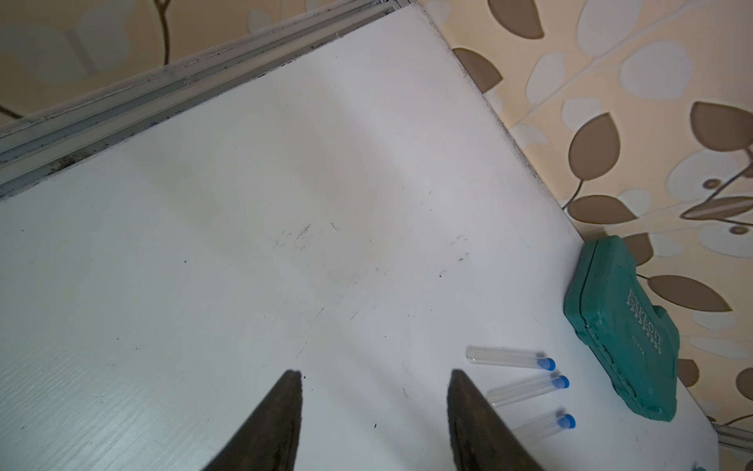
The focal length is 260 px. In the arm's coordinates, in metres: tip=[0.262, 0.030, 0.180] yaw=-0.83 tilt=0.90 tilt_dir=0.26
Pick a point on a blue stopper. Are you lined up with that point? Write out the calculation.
Blue stopper: at (547, 365)
Going straight down, the gripper lands at: (280, 348)
Offset right in the picture ≈ 0.368 m
Offset up in the picture ≈ -0.036 m
Picture right, in the arm's axes = (cos(yaw), sin(yaw)) = (cos(-0.83), sin(-0.83)) = (0.675, -0.738)
Picture up, in the arm's axes = (-sin(yaw), cos(yaw)) = (0.738, 0.675)
Move = offset right · picture right + offset up · picture up = 0.368 · (0.675, -0.738) + (-0.036) · (0.738, 0.675) = (0.222, -0.296) m
New position = tip + move = (0.262, 0.030) + (0.222, -0.296) = (0.484, -0.266) m
Distance to move = √(0.222² + (-0.296)²) = 0.370 m
Lined up (within 0.02 m)? 0.370 ≥ 0.02, so no
